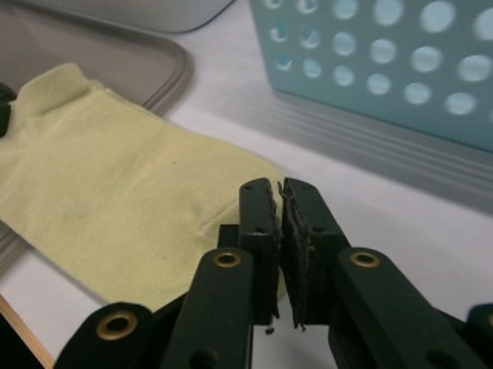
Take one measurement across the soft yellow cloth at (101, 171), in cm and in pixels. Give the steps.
True size ≈ 8.3 cm
Edges: (52, 259), (138, 108)
Apparent size = √((138 - 52)² + (259 - 108)²) = 174 px
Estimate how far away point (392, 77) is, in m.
0.128
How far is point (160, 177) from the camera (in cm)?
14.2
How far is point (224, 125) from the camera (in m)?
0.171
